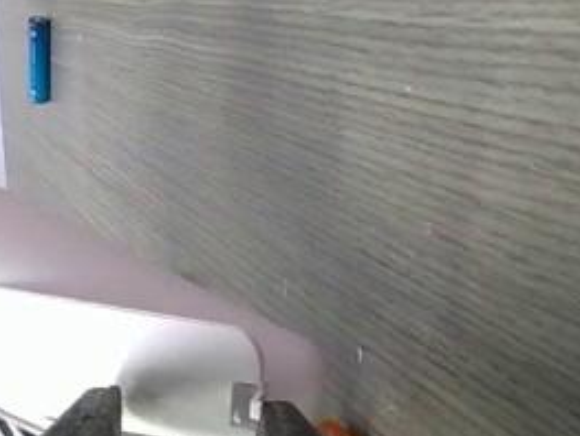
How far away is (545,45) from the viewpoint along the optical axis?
119 millimetres

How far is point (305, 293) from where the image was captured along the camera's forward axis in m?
0.190

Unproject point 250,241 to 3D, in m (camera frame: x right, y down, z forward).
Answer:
(-0.010, 0.006, 0.217)

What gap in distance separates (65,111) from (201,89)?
0.183 metres

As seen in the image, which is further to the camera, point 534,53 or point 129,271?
point 129,271

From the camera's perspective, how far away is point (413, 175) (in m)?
0.149

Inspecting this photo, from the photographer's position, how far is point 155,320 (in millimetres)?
153

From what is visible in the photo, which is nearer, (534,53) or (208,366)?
(534,53)

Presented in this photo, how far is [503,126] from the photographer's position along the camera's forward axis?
12.8 cm

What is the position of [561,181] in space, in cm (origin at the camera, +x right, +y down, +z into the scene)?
(3.5, -0.4, 11.8)

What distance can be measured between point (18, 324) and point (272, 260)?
7.2cm

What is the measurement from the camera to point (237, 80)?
8.47 inches

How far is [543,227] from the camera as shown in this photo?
12.2 cm

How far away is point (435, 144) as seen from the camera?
0.143m

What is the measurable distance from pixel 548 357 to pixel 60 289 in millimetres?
83

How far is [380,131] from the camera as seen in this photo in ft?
0.518

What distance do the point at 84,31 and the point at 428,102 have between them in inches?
9.34

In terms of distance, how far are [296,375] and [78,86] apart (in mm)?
247

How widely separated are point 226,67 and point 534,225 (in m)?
0.116

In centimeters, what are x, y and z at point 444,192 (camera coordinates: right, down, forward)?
(2.4, -0.4, 14.2)
